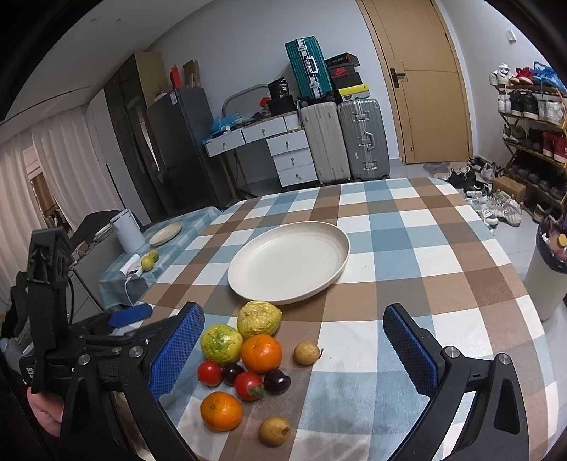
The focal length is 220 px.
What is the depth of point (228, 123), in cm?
191.5
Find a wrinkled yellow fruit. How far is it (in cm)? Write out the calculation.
Position in the image: (258, 317)
Endpoints: (236, 322), (282, 315)
Apparent span = sqrt((282 - 236)^2 + (322 - 315)^2) = 47 px
Actual span: about 5.2 cm
Distance from the camera = focal length * actual span / apparent span = 220 * 5.2 / 47 = 24.3 cm
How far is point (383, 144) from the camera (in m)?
1.550
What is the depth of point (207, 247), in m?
0.509
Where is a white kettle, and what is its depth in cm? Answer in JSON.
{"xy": [124, 225], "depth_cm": 90.5}
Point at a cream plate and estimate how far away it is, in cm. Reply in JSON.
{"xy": [170, 231], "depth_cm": 95.8}
